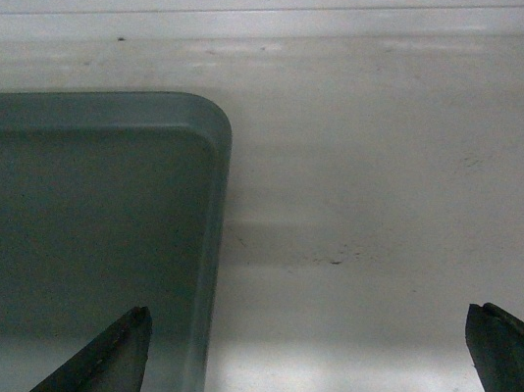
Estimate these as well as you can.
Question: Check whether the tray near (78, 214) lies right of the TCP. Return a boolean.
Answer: false

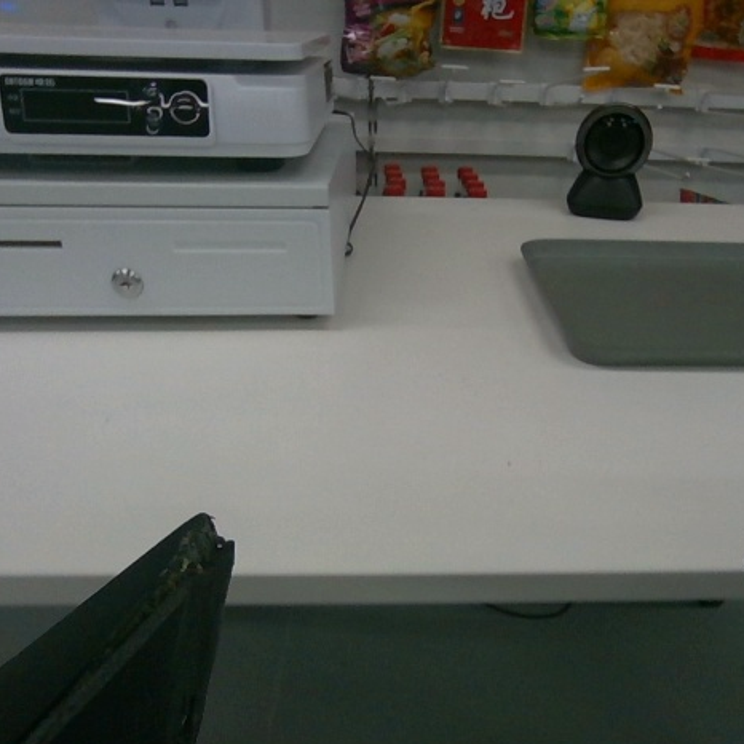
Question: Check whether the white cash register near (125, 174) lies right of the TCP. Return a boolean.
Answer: false

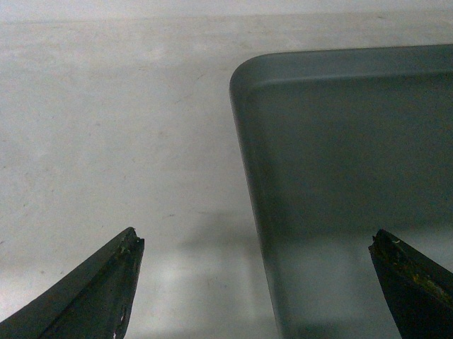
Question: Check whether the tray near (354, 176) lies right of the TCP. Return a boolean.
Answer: true

